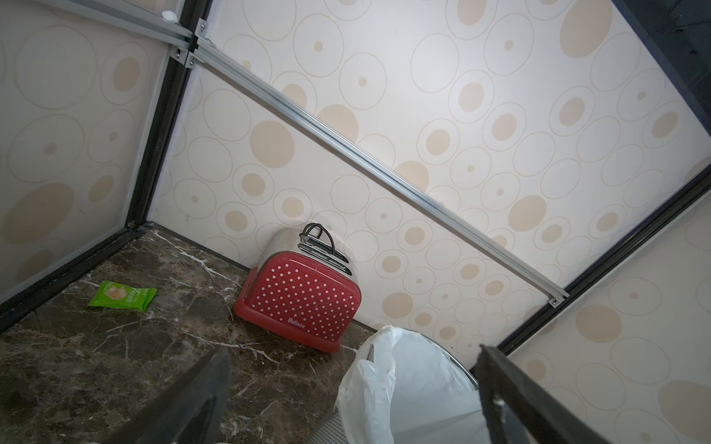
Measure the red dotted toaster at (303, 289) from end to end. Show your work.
Real size ≈ 27.3 cm
Endpoints: (282, 335), (329, 234)
Size in the image = sqrt((329 - 282)^2 + (335 - 234)^2) = 111 px
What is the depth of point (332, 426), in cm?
31.6
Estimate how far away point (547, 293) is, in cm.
81.8
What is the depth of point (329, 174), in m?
0.638
